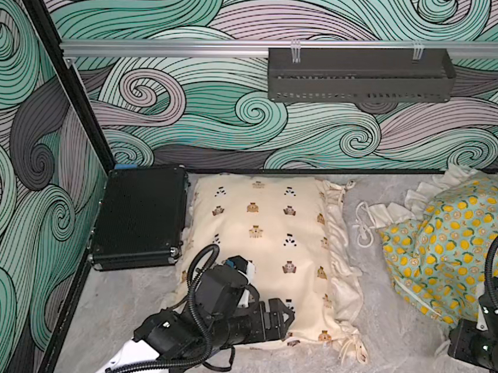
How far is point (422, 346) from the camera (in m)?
0.90
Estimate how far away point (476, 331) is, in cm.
68.9
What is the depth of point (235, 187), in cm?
103.7
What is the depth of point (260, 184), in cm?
104.5
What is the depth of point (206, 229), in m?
0.97
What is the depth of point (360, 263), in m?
1.04
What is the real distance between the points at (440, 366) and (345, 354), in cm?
20.1
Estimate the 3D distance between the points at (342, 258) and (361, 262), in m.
0.06
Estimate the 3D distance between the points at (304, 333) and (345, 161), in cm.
57.1
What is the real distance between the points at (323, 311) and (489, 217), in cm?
45.3
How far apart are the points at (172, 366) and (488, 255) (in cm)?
45.4
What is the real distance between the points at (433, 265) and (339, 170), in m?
0.42
